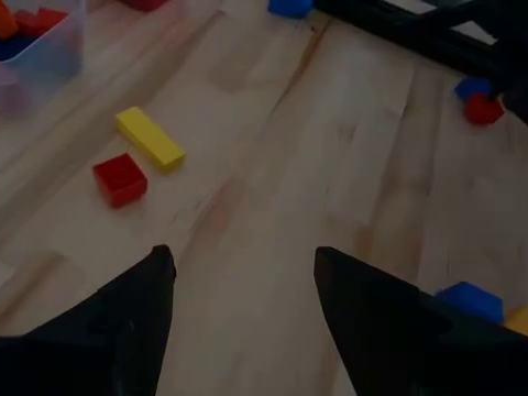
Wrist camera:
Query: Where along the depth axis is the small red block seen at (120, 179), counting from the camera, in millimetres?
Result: 279 mm
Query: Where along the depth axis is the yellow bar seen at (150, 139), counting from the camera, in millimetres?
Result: 320 mm
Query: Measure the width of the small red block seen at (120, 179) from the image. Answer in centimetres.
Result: 3.5 cm
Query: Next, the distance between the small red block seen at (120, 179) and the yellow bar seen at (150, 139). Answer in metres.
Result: 0.058 m
